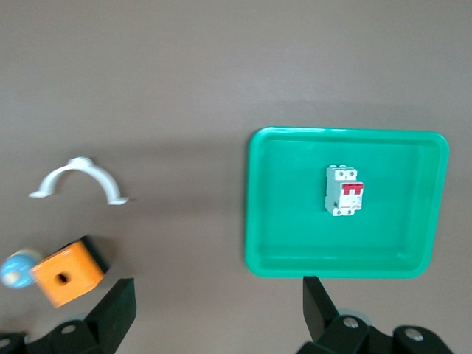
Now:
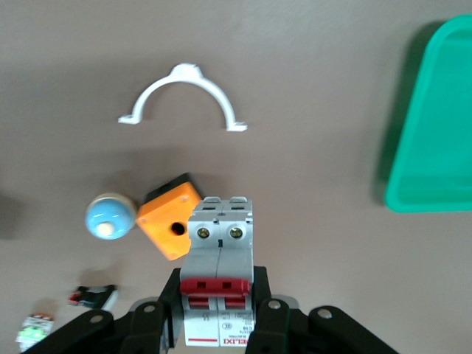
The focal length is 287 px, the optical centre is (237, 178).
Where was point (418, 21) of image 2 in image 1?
[249, 128]
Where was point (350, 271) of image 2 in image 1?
[239, 332]
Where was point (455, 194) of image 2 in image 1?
[317, 262]
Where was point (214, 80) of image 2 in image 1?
[103, 167]
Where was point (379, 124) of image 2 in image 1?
[236, 201]
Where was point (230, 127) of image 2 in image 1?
[111, 201]
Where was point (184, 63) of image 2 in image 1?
[79, 156]
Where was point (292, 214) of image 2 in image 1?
[175, 274]
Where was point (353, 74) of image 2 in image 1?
[207, 164]
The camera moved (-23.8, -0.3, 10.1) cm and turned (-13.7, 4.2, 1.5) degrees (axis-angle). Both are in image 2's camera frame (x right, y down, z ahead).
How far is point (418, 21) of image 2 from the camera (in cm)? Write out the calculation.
Match in image 1: (249, 128)
Lens distortion: small
Without the rotation = (249, 128) rotated by (13.7, -4.2, -1.5) degrees = (226, 53)
Parallax in x = 226 - 418 = -192 px
Pixels from centre = 226 - 237 = -11 px
Depth = (focal length * move right - pixels from centre * move ahead) / parallax = (287 * (-23.8) - (-11) * 10.1) / (-192) = (-6830.6 - (-111.1)) / (-192) = -6719.5 / (-192) = 35.0 cm
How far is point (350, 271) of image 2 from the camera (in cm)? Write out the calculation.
Match in image 1: (239, 332)
Lens distortion: small
Without the rotation = (239, 332) rotated by (13.7, -4.2, -1.5) degrees = (221, 253)
Parallax in x = 221 - 350 = -129 px
Pixels from centre = 221 - 237 = -16 px
Depth = (focal length * move right - pixels from centre * move ahead) / parallax = (287 * (-23.8) - (-16) * 10.1) / (-129) = (-6830.6 - (-161.6)) / (-129) = -6669 / (-129) = 51.7 cm
